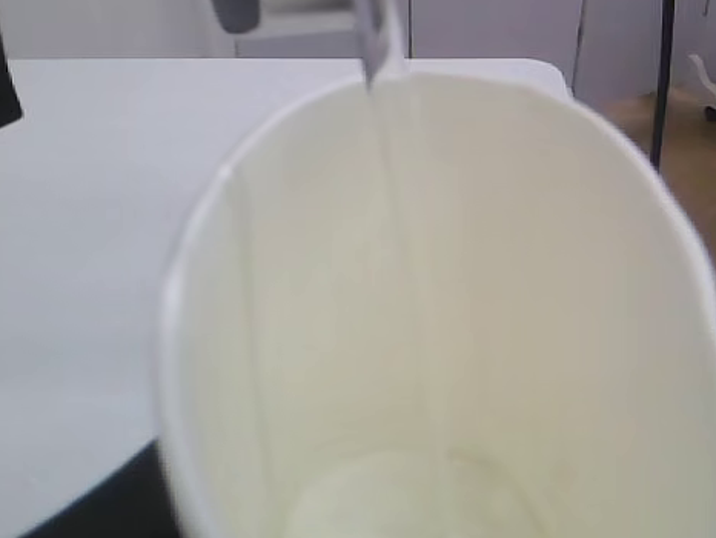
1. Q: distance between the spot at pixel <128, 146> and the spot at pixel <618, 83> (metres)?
1.542 metres
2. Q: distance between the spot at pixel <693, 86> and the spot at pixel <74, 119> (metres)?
1.793 metres
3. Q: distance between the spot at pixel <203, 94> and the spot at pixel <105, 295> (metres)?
0.204 metres
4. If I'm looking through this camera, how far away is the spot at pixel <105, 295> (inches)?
13.6 inches
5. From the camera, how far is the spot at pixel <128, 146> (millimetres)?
453 millimetres
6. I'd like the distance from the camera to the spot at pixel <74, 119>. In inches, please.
19.1 inches
